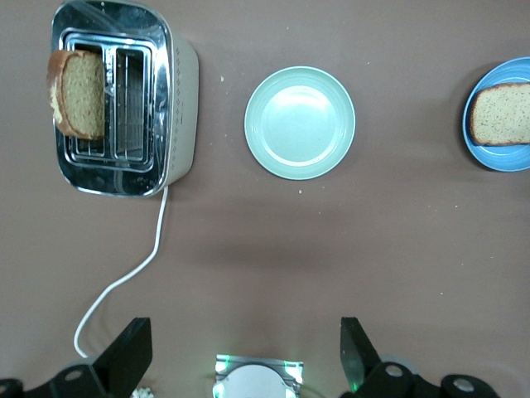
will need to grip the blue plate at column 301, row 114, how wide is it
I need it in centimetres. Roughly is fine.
20 cm

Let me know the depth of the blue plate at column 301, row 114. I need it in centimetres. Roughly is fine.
58 cm

